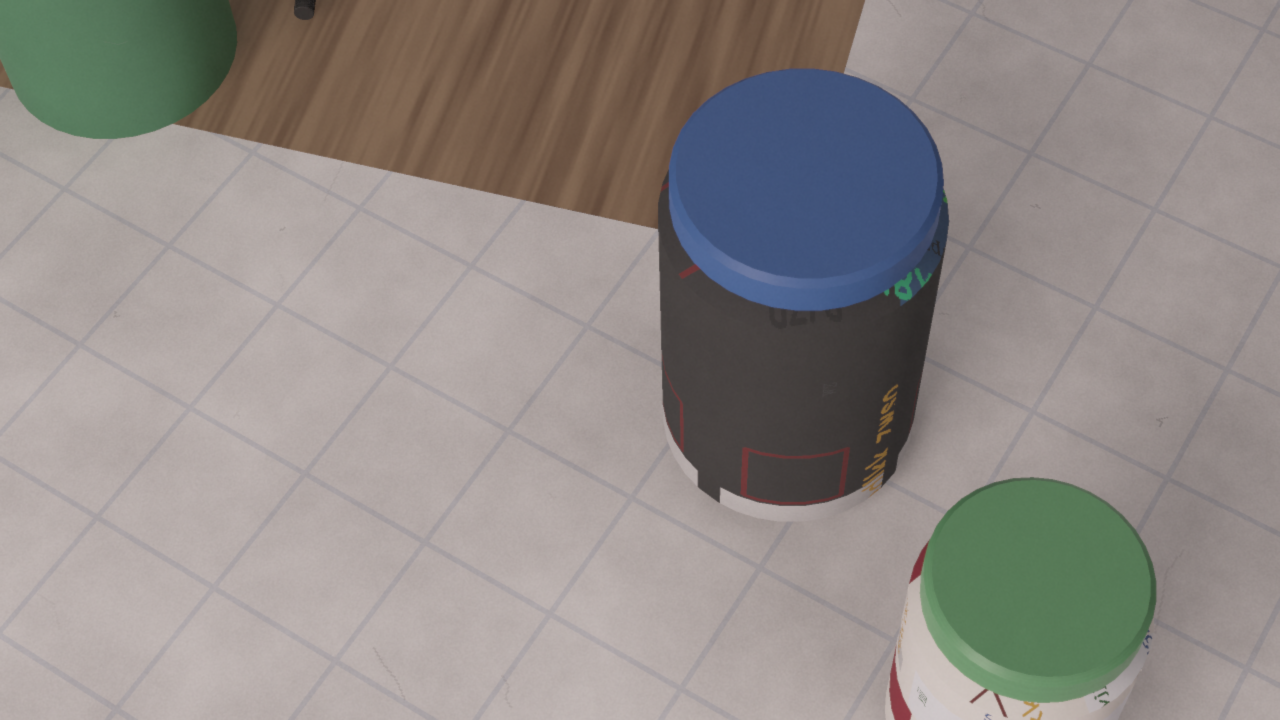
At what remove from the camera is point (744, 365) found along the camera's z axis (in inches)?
23.25

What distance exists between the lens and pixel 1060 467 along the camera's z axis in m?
0.682

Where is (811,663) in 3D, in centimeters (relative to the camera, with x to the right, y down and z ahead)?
(5.5, 9.7, 64.7)

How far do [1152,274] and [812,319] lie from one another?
205 mm

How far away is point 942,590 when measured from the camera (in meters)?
0.545

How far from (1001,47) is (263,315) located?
29.7 centimetres

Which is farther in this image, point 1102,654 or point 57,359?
point 57,359

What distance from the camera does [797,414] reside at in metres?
0.607

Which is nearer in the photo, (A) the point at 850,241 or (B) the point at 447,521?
(A) the point at 850,241

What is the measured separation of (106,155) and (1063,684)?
1.374 feet

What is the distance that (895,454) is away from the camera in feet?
2.173

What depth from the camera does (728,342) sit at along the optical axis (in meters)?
0.585

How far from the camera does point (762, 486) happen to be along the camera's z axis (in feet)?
2.128

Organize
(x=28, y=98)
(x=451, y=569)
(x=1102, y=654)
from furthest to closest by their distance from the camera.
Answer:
(x=28, y=98) > (x=451, y=569) > (x=1102, y=654)

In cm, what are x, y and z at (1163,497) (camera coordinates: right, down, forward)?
(17.4, 4.6, 67.5)

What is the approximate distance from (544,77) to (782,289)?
0.247 metres

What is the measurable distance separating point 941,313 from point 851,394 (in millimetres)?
124

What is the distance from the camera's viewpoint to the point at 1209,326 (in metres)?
0.710

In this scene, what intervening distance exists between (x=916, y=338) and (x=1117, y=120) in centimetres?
20.1

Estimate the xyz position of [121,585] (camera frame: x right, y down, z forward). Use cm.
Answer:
(-17.0, 7.4, 66.7)

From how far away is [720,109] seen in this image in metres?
0.587

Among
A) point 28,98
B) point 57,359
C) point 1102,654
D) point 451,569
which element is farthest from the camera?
point 28,98
